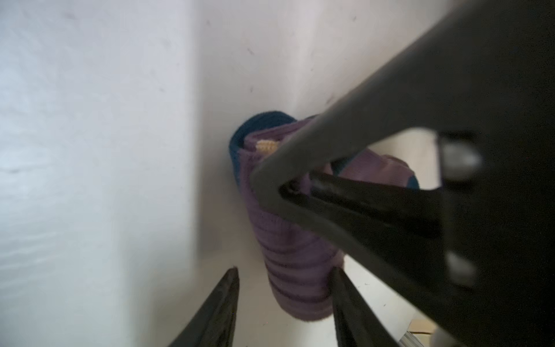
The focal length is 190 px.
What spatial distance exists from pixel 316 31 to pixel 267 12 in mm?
26

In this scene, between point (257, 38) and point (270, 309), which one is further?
point (270, 309)

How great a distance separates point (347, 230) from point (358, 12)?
4.14 inches

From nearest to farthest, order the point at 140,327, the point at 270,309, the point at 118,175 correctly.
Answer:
the point at 118,175
the point at 140,327
the point at 270,309

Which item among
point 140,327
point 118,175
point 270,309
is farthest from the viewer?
point 270,309

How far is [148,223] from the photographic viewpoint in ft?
0.257

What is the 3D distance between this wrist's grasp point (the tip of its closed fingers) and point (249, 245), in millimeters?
28

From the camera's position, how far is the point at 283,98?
0.094 meters

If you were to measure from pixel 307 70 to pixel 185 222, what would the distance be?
0.291 ft

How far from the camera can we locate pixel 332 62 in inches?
4.05

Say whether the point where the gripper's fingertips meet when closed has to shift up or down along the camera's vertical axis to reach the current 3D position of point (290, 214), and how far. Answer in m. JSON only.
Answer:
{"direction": "up", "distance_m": 0.035}

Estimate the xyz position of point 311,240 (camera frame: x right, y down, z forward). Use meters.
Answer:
(0.012, 0.028, 0.083)

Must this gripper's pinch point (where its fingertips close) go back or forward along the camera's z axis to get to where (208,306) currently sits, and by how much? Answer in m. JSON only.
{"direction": "back", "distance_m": 0.020}

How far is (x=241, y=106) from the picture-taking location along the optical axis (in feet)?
0.278

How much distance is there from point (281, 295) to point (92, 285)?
0.077m

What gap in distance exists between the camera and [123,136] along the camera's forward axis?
0.065 meters

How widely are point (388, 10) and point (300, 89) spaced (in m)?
0.075

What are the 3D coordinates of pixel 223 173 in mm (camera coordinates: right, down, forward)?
(-28, 2, 90)

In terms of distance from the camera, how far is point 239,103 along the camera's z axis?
0.084 m

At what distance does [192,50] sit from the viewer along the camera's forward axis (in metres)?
0.068

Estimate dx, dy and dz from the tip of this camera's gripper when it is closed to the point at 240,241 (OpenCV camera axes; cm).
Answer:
(-2.3, -1.3, 1.4)

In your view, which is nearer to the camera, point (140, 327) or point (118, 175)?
point (118, 175)

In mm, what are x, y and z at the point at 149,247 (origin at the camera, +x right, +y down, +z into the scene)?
(-57, 31, 81)

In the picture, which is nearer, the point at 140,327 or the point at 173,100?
the point at 173,100

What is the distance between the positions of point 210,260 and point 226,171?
1.80 inches

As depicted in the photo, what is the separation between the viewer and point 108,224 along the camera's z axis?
0.071 m

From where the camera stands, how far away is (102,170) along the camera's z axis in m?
0.064
